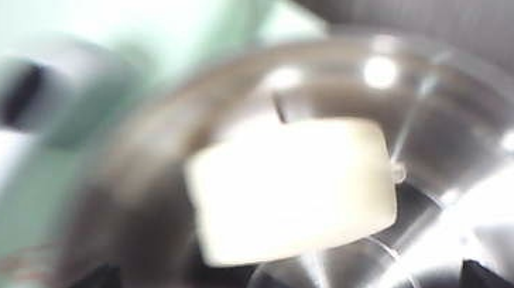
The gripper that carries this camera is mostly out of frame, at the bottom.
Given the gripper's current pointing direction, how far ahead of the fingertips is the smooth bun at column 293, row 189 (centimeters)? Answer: 4.6
